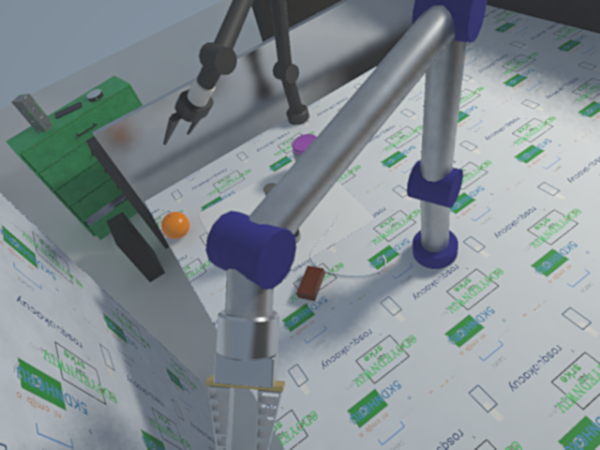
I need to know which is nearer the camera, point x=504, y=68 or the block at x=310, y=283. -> block at x=310, y=283
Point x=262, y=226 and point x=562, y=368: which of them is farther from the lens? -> point x=562, y=368
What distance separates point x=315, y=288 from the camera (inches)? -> 33.8
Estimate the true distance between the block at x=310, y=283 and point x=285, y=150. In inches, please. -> 19.2
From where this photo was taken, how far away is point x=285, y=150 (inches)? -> 48.0
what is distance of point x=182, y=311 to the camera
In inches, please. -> 83.5
